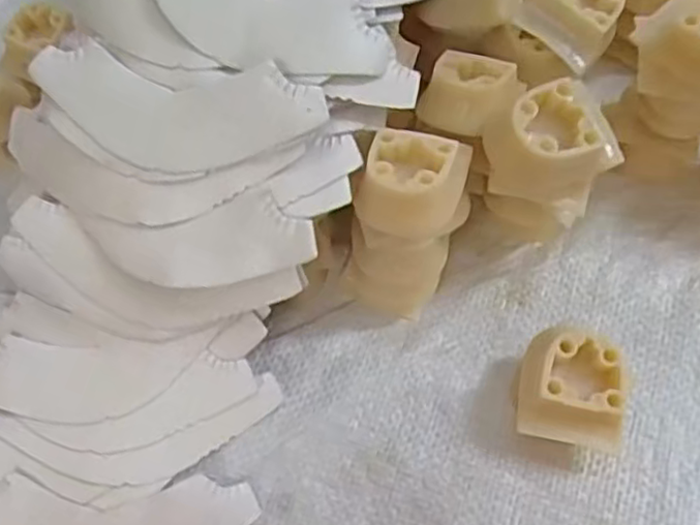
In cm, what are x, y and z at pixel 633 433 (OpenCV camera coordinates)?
(11.3, 6.8, 27.4)

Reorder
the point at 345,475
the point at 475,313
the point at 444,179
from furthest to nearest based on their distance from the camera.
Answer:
the point at 475,313
the point at 345,475
the point at 444,179

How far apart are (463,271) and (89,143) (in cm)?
16.8

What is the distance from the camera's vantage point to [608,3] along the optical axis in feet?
0.943

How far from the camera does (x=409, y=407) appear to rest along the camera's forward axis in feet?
0.911

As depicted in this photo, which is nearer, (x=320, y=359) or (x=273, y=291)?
(x=273, y=291)

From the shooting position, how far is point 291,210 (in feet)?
0.802

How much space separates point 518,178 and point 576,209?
1.41 inches

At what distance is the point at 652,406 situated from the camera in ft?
0.916

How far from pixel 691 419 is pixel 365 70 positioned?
18.9 cm

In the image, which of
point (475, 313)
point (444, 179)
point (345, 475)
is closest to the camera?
point (444, 179)

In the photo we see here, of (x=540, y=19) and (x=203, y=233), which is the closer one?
(x=203, y=233)

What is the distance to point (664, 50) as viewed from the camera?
262mm

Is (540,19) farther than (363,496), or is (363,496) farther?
(540,19)

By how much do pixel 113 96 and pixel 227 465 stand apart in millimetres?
150

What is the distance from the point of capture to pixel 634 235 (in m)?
0.315

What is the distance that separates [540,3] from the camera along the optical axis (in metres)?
0.286

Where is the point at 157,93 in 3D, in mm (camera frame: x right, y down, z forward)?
(-72, -63, 250)

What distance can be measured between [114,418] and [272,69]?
0.148 m

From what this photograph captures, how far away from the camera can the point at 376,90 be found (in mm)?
258

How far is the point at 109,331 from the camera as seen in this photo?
0.269 m

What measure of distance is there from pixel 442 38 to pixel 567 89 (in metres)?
0.097

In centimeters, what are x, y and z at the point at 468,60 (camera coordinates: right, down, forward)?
(4.9, -8.4, 28.2)
